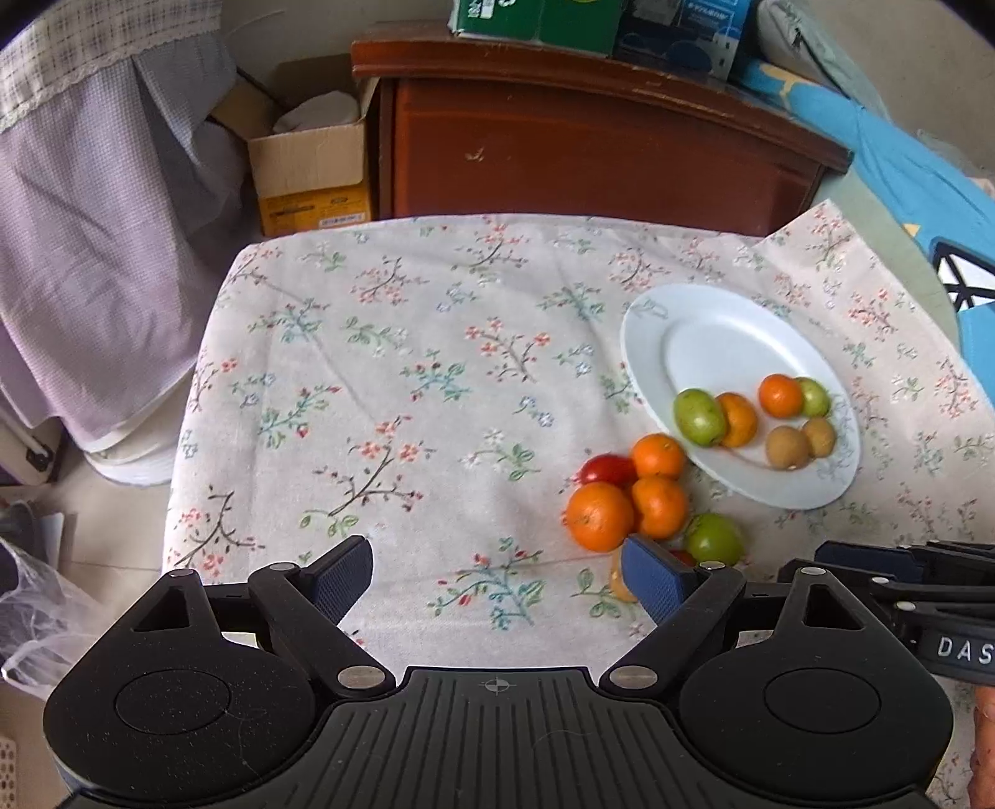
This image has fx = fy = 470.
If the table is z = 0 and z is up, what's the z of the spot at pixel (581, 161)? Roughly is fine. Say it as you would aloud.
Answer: Seven centimetres.
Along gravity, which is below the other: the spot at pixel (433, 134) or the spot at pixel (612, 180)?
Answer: The spot at pixel (612, 180).
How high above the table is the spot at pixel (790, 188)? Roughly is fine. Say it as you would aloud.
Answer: Nine centimetres.
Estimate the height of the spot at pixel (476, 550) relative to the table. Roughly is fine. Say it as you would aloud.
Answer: Zero centimetres.
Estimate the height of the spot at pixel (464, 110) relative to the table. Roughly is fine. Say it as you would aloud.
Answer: Eleven centimetres.
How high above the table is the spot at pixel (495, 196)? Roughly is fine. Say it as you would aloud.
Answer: Three centimetres.
